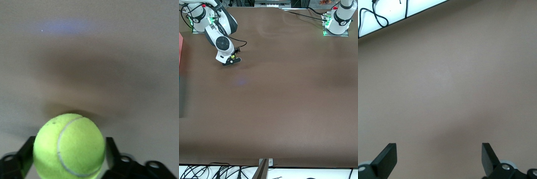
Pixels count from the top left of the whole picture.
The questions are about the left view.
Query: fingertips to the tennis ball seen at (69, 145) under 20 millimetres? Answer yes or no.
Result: No.
